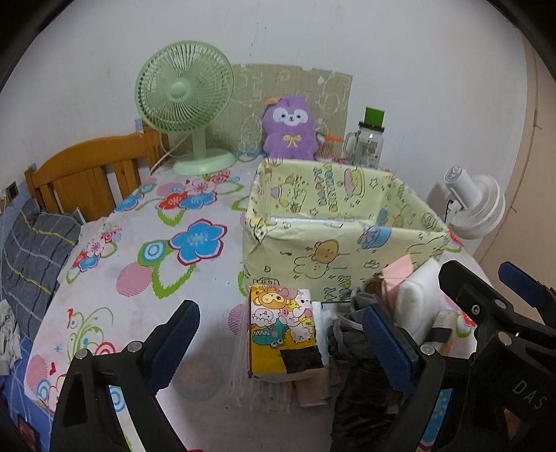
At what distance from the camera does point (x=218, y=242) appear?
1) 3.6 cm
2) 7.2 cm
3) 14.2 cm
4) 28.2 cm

4) 28.2 cm

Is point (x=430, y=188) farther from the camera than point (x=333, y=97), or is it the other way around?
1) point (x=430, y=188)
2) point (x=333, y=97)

1) point (x=430, y=188)

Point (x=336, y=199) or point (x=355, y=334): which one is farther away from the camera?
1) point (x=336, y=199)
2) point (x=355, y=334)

1) point (x=336, y=199)

